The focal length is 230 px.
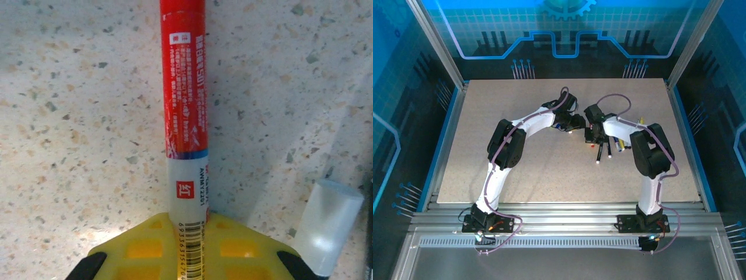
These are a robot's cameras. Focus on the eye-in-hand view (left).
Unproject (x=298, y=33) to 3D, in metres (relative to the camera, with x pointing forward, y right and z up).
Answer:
(0.080, 0.039, 0.038)

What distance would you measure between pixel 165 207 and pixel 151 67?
0.057 meters

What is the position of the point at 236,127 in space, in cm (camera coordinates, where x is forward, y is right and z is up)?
(8.8, 1.9, 0.6)

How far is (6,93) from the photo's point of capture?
0.094 m

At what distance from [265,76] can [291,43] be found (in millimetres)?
14

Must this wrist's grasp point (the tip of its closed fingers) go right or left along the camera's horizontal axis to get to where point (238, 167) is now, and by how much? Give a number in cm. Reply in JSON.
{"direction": "right", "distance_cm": 1.9}

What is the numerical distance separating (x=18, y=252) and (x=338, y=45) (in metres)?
0.162

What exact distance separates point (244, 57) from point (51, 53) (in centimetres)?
7.5

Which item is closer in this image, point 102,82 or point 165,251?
point 165,251

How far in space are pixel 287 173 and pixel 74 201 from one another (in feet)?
0.297

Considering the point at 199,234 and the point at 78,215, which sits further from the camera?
the point at 78,215

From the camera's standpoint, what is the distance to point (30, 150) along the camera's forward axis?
0.098 m

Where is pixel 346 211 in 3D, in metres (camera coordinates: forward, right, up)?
(0.074, 0.052, -0.023)

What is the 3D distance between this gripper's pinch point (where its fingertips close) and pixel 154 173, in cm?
2.6

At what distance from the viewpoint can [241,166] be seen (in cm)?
9.0

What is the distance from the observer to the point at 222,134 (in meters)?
0.089

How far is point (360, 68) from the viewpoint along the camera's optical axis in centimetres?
8.0

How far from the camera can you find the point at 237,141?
0.290 ft

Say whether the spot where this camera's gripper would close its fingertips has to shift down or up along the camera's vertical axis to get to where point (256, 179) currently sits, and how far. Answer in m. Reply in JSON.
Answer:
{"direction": "up", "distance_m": 0.020}

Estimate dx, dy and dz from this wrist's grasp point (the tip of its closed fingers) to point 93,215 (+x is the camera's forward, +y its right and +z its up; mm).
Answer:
(7, -43, 2)

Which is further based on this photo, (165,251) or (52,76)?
(52,76)

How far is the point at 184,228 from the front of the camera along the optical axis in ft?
0.256

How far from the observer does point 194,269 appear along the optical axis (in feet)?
0.244

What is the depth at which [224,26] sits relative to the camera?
8.2cm
